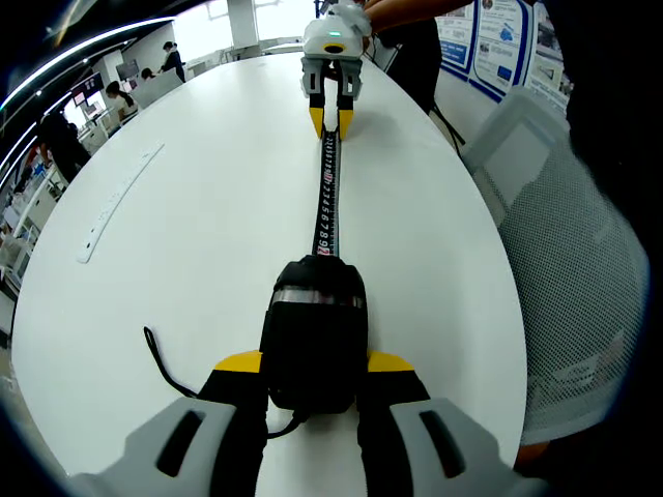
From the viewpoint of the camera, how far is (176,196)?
240mm

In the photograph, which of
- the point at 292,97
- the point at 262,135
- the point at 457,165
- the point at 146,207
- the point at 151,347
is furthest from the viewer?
the point at 292,97

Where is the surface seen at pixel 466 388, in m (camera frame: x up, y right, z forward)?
(-0.112, 0.117, 0.124)

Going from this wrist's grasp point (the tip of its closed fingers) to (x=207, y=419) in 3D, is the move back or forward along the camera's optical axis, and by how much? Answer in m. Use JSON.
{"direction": "back", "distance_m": 0.069}

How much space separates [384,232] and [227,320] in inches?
6.37

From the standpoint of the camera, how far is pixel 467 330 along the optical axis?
15.1 centimetres

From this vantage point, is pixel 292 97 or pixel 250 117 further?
pixel 292 97

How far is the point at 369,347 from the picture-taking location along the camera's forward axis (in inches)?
5.89

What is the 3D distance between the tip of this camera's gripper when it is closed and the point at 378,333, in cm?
5.5

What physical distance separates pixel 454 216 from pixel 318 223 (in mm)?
155

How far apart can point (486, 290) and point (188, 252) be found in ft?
0.99

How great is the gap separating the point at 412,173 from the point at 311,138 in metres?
0.16

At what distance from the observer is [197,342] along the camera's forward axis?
14.7cm

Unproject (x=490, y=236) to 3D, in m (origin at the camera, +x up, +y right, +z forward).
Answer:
(0.018, 0.197, 0.204)

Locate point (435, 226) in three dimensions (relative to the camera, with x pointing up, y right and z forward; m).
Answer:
(0.027, 0.119, 0.210)

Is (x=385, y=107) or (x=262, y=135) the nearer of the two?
(x=262, y=135)

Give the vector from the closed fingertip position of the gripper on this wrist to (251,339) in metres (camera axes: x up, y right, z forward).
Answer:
(-0.008, -0.059, 0.036)

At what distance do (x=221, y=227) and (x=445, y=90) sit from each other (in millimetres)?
3032

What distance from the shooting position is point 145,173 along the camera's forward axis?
0.28 m

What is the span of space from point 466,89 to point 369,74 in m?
1.93

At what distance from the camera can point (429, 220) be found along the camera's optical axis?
214mm

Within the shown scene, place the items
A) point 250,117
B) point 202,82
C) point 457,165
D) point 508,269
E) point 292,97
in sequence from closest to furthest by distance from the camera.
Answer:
point 508,269 → point 457,165 → point 250,117 → point 292,97 → point 202,82

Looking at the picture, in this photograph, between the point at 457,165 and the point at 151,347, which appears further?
the point at 457,165

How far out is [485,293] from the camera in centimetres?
16.8

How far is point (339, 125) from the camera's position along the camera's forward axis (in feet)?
0.91

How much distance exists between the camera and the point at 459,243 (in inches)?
7.80

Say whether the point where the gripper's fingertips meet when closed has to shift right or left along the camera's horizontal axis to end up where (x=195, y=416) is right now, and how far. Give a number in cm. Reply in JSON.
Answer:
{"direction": "left", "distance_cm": 4.6}
